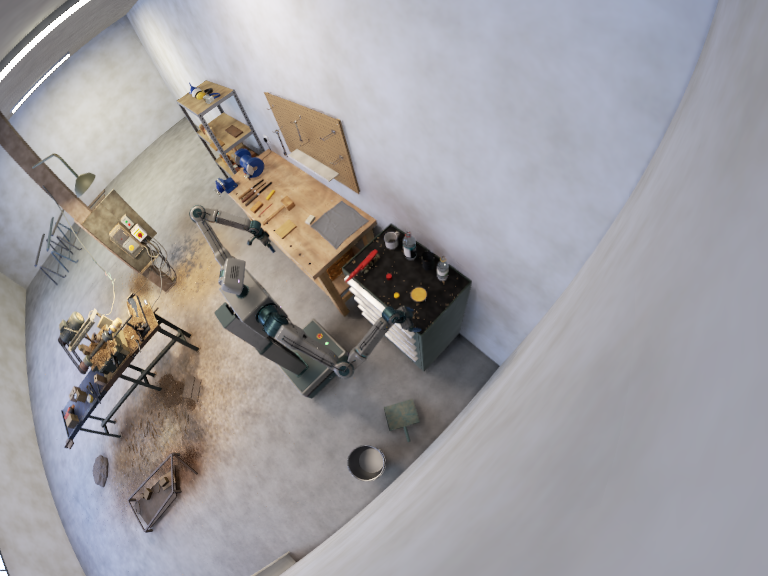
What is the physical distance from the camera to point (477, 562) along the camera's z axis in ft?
0.340

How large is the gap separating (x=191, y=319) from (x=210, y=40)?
9.415ft

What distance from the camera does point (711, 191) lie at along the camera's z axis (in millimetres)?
118

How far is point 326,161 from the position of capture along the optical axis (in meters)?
2.094

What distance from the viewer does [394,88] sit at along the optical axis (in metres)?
1.120

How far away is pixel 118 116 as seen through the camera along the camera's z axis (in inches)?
175.79

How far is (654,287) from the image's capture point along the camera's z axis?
0.157 meters

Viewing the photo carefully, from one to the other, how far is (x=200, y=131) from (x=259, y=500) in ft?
12.930

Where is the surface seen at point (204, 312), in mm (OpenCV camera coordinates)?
(-1997, 273, 3175)

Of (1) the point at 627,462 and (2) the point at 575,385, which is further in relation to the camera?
(2) the point at 575,385

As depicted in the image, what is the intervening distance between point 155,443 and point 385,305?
300.0cm

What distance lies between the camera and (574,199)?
0.891m

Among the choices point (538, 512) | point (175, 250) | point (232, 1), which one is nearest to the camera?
point (538, 512)

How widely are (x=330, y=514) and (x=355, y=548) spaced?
2222mm

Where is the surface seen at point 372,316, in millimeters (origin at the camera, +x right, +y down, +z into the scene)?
(-85, 212, 2371)

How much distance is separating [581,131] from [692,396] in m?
0.909

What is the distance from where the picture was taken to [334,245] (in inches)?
87.30

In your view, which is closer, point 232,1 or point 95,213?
point 232,1

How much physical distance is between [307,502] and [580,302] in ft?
8.701

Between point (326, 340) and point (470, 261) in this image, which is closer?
point (470, 261)

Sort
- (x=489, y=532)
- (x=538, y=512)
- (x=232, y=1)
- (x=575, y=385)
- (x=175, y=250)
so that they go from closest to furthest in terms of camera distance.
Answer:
(x=538, y=512)
(x=489, y=532)
(x=575, y=385)
(x=232, y=1)
(x=175, y=250)

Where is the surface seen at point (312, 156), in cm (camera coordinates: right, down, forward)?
(-53.2, -97.8, 220.6)

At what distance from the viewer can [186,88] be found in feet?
12.147
